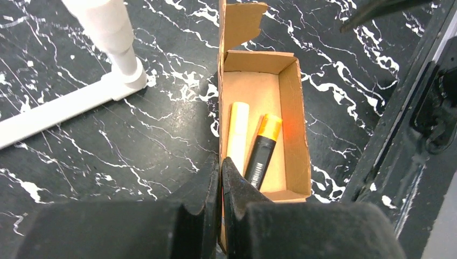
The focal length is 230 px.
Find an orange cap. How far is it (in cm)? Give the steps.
Pixel: (270, 127)
Edges: (267, 137), (274, 115)
Size in pixels = √((274 - 267)² + (137 - 115)²) = 23 px
Real size ≈ 3.1 cm
Distance from the camera = focal length × real size / size in pixels = 230 × 3.1 / 23 = 31.0 cm
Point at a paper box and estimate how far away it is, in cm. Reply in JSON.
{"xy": [258, 97], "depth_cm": 33.3}
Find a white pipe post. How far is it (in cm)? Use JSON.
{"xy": [110, 32], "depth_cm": 16.6}
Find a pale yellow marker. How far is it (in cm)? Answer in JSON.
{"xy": [237, 135], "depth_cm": 30.1}
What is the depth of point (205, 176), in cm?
10.4
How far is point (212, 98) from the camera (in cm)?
32.4
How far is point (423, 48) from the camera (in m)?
0.406
